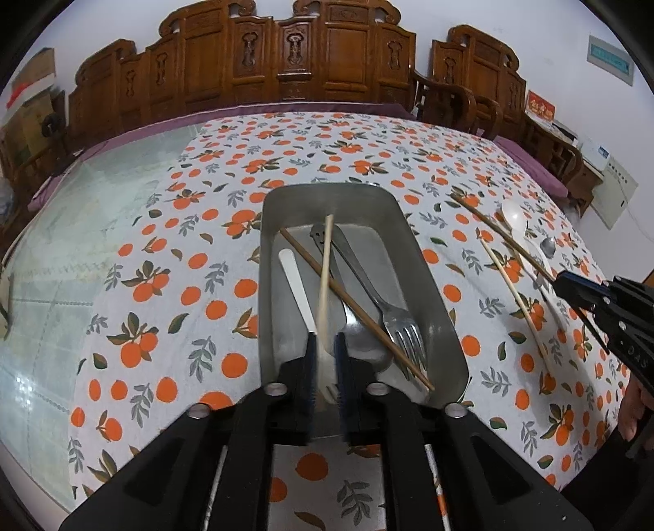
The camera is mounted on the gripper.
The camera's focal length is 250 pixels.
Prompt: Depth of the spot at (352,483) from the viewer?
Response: 129 millimeters

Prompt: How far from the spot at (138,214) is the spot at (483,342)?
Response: 448 millimeters

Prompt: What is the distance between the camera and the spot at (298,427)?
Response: 65 millimeters

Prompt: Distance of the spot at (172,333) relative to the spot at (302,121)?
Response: 510 millimeters

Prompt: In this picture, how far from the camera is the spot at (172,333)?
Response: 185 millimeters

